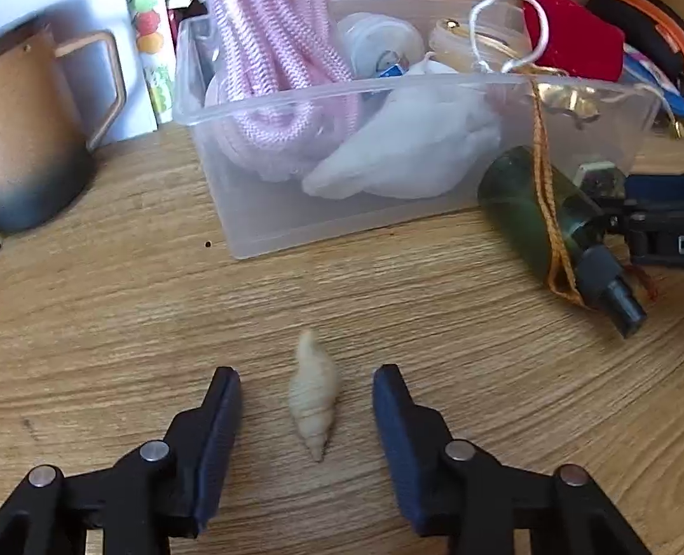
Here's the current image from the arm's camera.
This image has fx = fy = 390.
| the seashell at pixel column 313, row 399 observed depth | 122 mm. |
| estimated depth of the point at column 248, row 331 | 142 mm. |
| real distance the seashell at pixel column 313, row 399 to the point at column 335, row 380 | 11 mm. |
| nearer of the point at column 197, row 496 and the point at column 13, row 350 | The point at column 197, row 496. |
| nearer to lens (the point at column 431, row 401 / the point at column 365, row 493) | The point at column 365, row 493. |
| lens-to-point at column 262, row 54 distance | 129 mm. |
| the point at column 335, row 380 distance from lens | 128 mm. |
